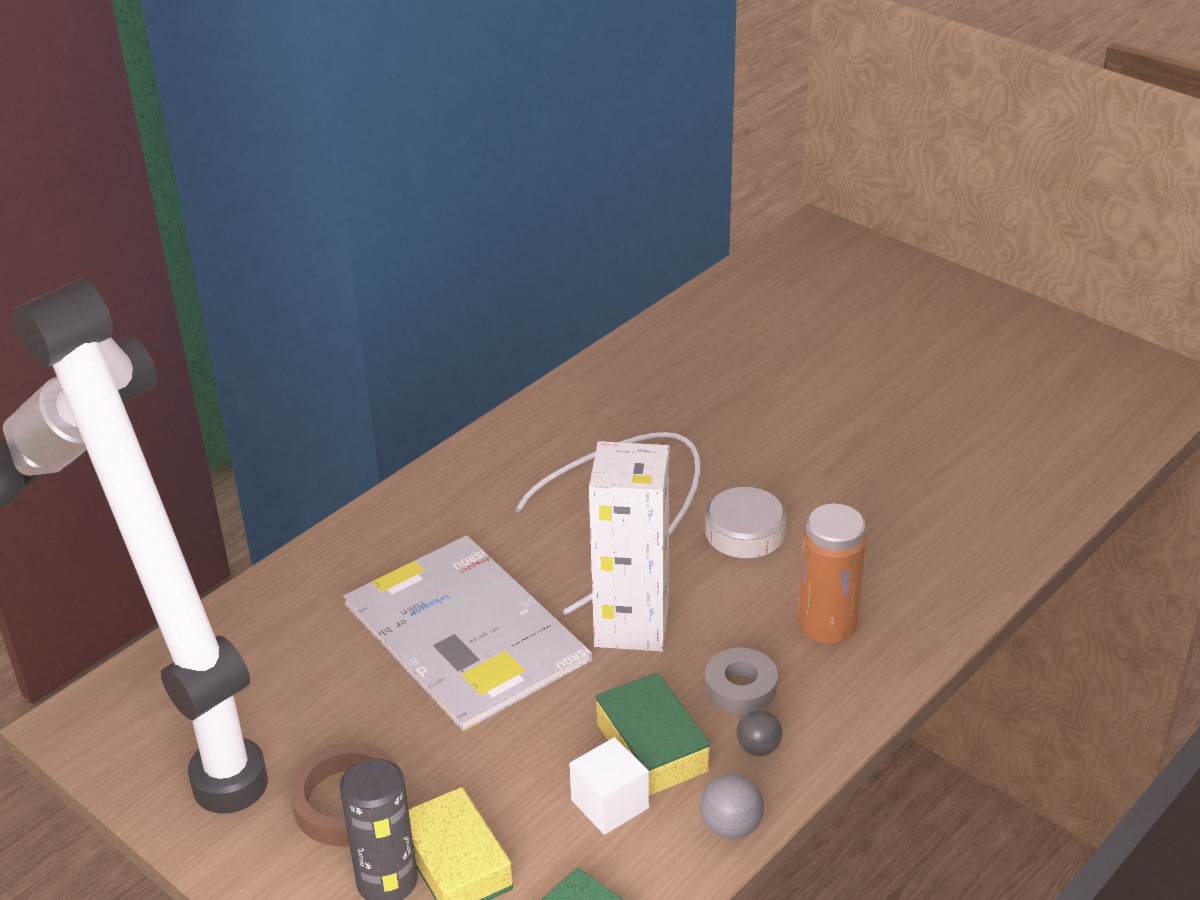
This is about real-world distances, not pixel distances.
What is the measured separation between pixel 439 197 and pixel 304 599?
35.84 inches

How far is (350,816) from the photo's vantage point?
142.5 cm

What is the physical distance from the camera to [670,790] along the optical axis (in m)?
1.584

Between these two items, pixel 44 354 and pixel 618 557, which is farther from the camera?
pixel 618 557

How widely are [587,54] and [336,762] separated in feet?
4.597

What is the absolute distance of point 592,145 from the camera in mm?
2759

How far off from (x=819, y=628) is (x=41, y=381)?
1449 mm

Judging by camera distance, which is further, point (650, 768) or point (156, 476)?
point (156, 476)

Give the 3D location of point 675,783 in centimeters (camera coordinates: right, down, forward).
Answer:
(6.9, 30.4, 158.6)

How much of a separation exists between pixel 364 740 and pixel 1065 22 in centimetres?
389.1

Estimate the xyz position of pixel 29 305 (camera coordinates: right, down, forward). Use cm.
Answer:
(-44.1, -11.2, 134.3)

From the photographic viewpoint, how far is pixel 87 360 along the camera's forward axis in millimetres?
1367

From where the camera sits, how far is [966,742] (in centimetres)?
272.2

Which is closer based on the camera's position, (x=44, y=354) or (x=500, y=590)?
(x=44, y=354)

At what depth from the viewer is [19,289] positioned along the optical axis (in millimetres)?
2550

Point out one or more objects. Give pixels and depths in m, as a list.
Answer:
- book [466, 631]: 1.736 m
- sponge [654, 730]: 1.588 m

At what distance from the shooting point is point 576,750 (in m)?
1.625

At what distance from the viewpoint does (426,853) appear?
4.882 feet
